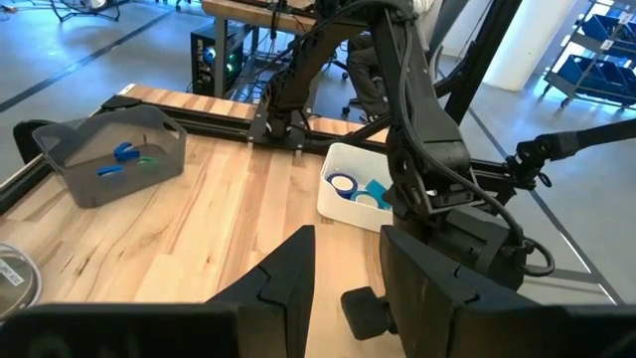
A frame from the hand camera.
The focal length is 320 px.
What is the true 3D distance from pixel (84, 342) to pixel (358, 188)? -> around 61.3 centimeters
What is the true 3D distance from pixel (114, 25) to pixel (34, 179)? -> around 381.3 centimeters
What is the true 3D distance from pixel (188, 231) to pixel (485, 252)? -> around 41.6 centimeters
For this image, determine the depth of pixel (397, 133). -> around 32.8 centimeters
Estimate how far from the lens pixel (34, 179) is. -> around 51.0 centimeters
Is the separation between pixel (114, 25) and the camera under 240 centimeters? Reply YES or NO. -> NO
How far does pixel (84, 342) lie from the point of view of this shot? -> around 3.6 centimeters
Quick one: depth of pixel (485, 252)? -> around 26.7 centimeters
